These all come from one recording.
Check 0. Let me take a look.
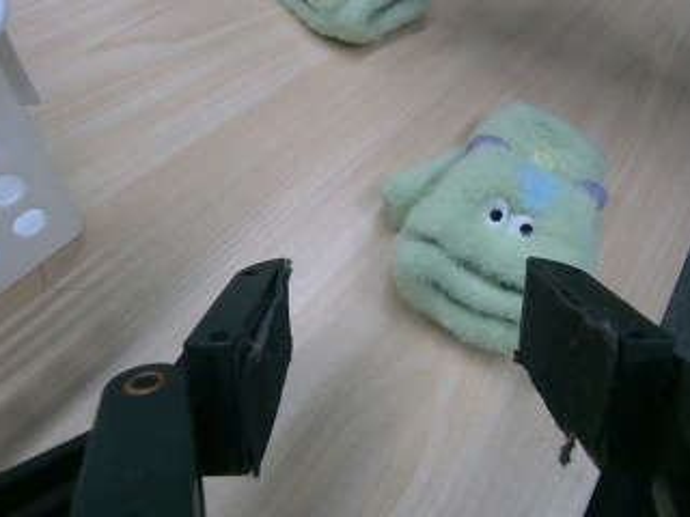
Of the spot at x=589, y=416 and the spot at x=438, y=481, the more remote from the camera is the spot at x=438, y=481.
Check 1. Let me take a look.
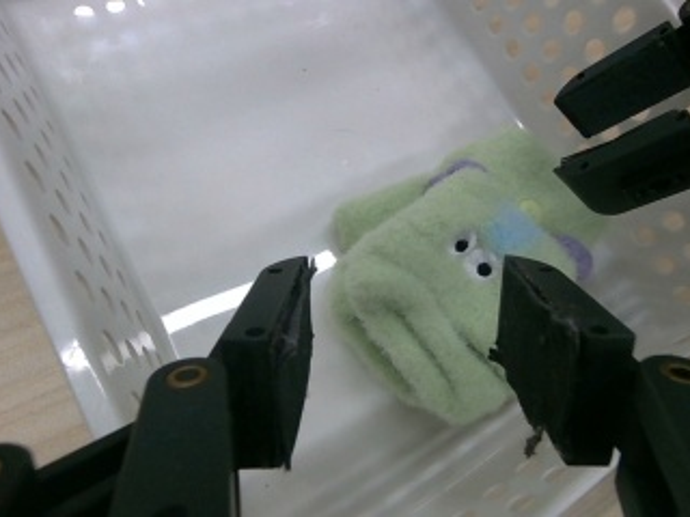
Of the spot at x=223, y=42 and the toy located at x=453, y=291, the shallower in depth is the toy located at x=453, y=291.
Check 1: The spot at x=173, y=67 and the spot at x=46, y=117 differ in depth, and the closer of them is the spot at x=46, y=117.
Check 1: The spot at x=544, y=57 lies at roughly 0.207 metres from the camera.
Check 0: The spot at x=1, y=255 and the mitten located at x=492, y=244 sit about 0.149 metres from each other.
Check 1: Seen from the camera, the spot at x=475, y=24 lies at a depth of 0.236 metres.
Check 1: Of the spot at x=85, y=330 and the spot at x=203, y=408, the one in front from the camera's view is the spot at x=203, y=408.
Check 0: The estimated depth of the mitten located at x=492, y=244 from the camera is 0.157 metres.
